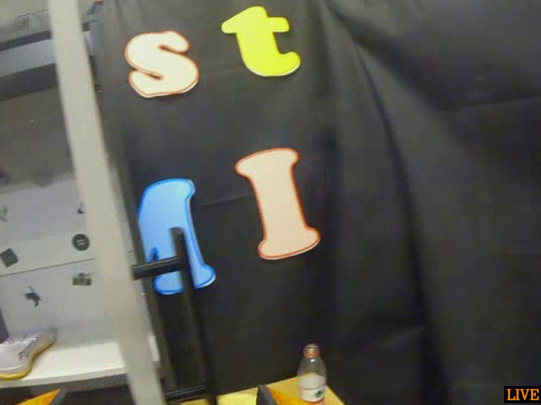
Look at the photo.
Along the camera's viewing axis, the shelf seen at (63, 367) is 48.4 centimetres out.
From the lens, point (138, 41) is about 88.3 centimetres away.
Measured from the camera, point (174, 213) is 88.7 centimetres away.
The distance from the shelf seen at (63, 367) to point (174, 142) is 63.5 centimetres.
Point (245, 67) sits 96.3 centimetres from the camera.
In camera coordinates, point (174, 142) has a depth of 89.7 centimetres.
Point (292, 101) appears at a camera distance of 98.7 centimetres.
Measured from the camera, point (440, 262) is 88.8 centimetres away.
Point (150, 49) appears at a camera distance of 89.3 centimetres.
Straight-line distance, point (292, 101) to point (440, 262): 60.0 centimetres.
